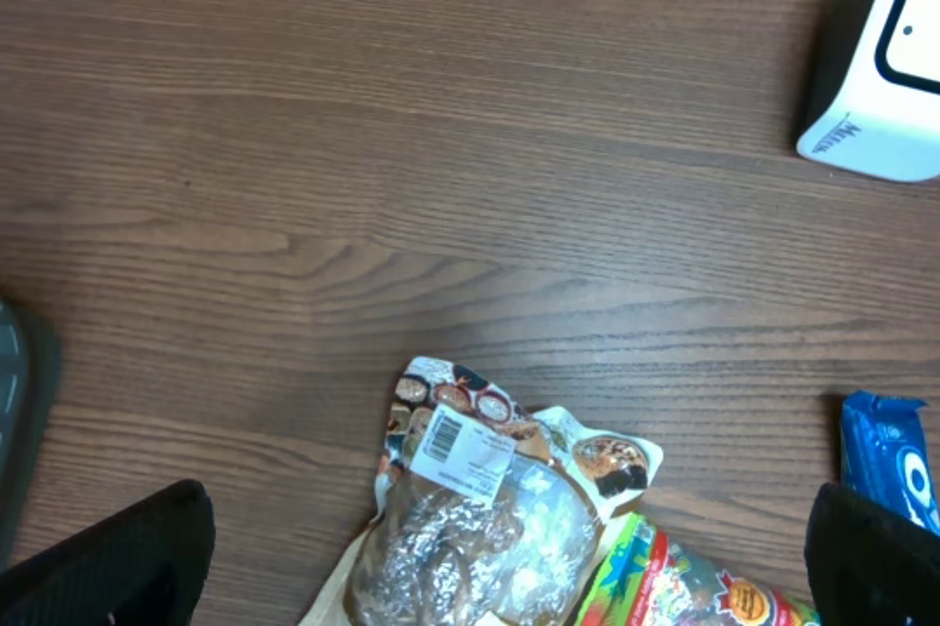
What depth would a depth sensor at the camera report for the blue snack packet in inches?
12.3

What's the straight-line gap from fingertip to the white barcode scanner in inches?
13.6

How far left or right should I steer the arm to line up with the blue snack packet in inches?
right by 8.4

